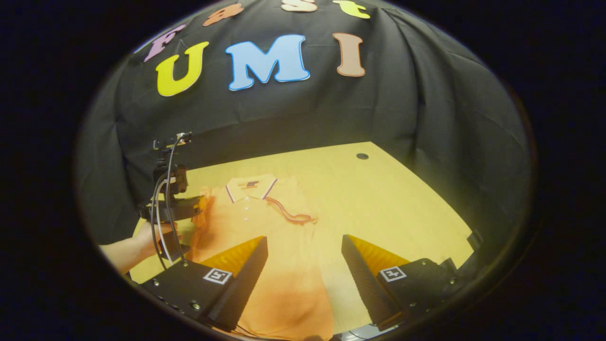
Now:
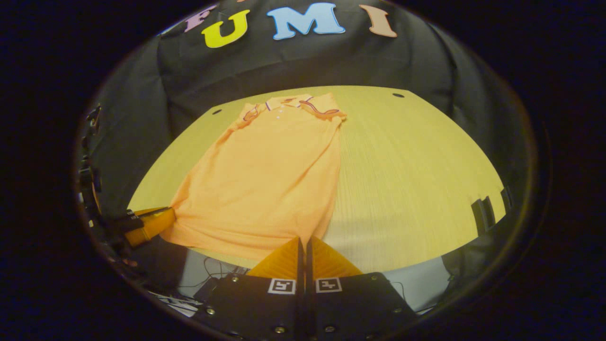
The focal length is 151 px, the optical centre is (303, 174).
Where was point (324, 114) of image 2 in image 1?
[295, 219]
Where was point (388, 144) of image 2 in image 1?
hidden
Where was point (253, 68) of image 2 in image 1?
[207, 130]
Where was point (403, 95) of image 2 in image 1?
[367, 155]
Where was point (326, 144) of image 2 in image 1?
[306, 260]
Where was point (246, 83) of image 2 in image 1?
[201, 148]
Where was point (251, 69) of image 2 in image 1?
[204, 132]
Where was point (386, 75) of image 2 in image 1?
[348, 130]
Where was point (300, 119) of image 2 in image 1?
[271, 222]
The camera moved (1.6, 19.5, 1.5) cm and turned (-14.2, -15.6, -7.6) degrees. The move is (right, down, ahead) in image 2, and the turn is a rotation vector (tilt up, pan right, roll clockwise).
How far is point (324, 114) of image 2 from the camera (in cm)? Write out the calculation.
Match in image 1: (295, 219)
Lens distortion: too large to triangulate
Depth ≈ 33.4 cm
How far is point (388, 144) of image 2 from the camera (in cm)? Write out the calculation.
Match in image 1: hidden, so can't triangulate
Depth ≈ 25.6 cm
